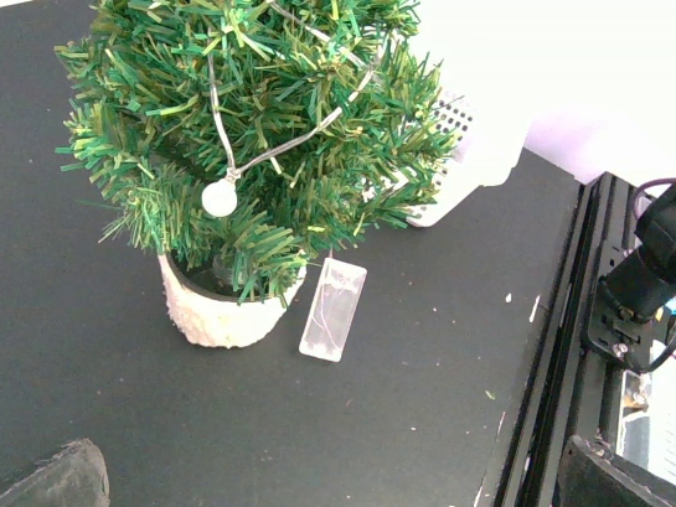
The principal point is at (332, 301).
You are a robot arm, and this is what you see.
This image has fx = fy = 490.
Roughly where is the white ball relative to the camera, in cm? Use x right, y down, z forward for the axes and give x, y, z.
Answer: [-4.8, -4.4, 20.8]
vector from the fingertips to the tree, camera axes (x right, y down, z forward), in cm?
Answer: [-1.8, -12.3, 8.7]
